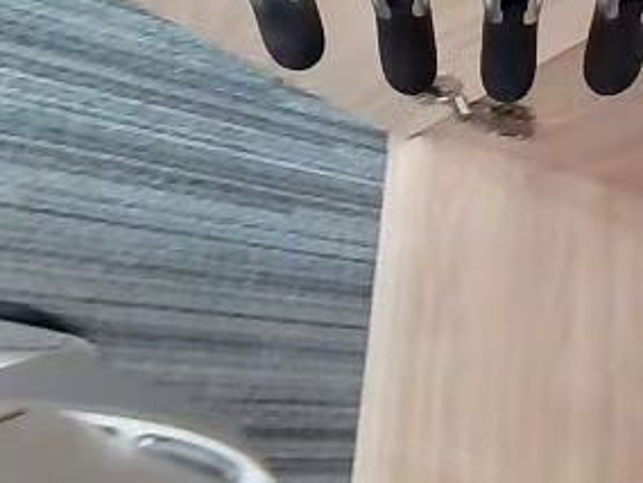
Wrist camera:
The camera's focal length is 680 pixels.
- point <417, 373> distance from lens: 0.600m.
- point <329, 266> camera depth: 0.665m.
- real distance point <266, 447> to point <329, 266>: 0.167m.
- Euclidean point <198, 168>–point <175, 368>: 0.170m.
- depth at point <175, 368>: 0.615m.
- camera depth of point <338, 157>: 0.680m.
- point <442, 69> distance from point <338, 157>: 0.200m.
